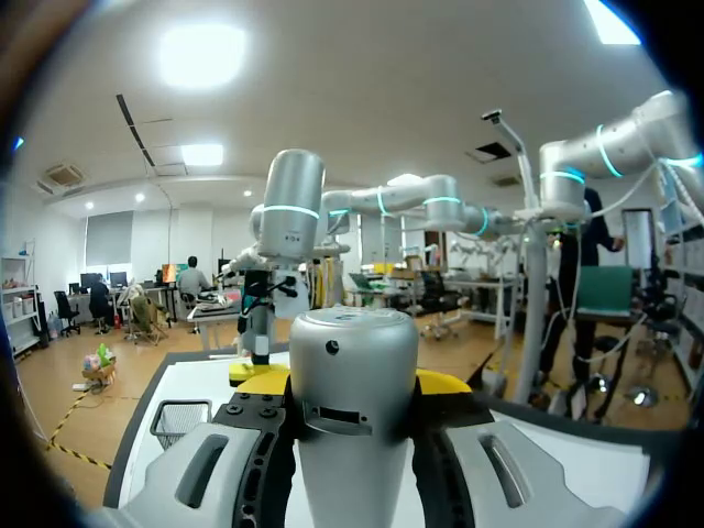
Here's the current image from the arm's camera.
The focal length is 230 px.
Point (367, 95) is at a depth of 176 cm.
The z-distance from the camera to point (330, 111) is 202 cm.
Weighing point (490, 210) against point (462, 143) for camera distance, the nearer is point (490, 210).
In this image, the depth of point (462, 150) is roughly 275 cm.
